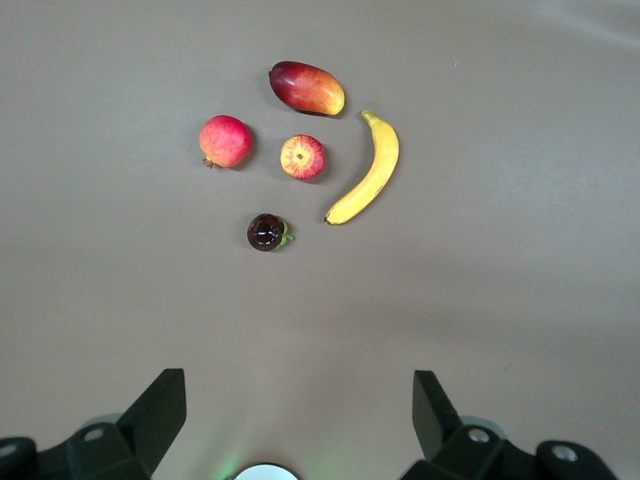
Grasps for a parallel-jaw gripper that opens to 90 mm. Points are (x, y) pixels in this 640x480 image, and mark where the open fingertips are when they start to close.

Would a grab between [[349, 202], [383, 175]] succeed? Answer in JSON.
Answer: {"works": false, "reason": "too_narrow"}

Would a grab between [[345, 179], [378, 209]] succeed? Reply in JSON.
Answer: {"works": true}

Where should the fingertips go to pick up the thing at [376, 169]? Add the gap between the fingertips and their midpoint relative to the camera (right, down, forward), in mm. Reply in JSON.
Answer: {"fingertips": [[359, 171], [393, 183]], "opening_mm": 59, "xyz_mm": [87, -111, 639]}

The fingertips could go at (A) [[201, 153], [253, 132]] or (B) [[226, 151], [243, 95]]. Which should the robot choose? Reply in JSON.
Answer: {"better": "A", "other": "finger_hits_object"}

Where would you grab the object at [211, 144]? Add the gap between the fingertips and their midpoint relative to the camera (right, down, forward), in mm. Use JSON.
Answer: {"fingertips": [[218, 168], [237, 114]], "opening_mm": 90, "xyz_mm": [-150, -161, 610]}

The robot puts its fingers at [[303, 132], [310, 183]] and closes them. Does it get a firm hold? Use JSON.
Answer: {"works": true}

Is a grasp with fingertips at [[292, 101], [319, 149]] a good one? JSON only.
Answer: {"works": false, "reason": "finger_hits_object"}

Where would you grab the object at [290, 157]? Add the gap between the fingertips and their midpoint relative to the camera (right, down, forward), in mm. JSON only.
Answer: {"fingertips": [[286, 179], [322, 137]], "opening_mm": 88, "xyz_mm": [-30, -136, 614]}

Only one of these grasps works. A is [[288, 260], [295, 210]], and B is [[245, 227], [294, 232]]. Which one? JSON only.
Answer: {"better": "B", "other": "slips"}

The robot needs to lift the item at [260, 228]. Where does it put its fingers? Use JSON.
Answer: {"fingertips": [[256, 210], [282, 251]]}

